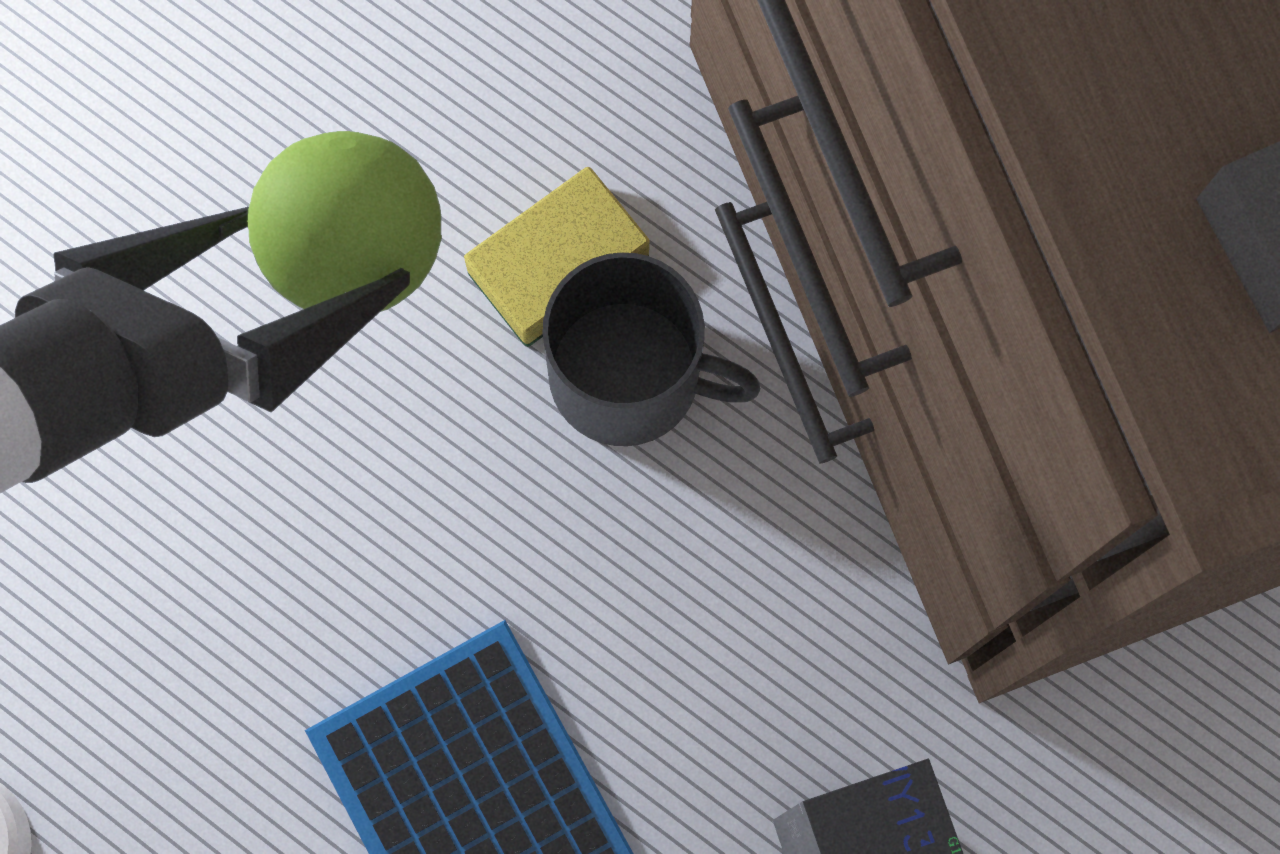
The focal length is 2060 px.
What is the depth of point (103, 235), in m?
1.253
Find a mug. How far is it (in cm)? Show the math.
Position in the image: (631, 350)
Edges: (601, 256), (671, 428)
Size in pixels = √((671 − 601)² + (428 − 256)²) = 186 px
Real size ≈ 11.1 cm
Distance = focal length × real size ÷ size in pixels = 2060 × 11.1 ÷ 186 = 122.9 cm
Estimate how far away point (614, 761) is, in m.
1.182
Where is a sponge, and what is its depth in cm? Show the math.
Position in the image: (550, 249)
Edges: (492, 304), (621, 205)
Size in pixels = √((621 − 492)² + (304 − 205)²) = 163 px
Real size ≈ 9.8 cm
Distance = focal length × real size ÷ size in pixels = 2060 × 9.8 ÷ 163 = 123.9 cm
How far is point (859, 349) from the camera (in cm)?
110.3
